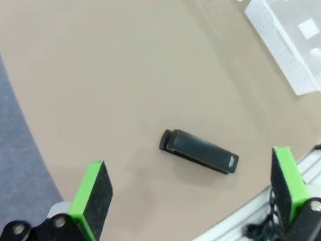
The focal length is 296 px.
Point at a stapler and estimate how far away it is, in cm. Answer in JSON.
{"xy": [197, 151], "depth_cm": 41.1}
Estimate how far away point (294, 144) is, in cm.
49.3
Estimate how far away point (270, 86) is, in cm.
51.7
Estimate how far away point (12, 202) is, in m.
1.164
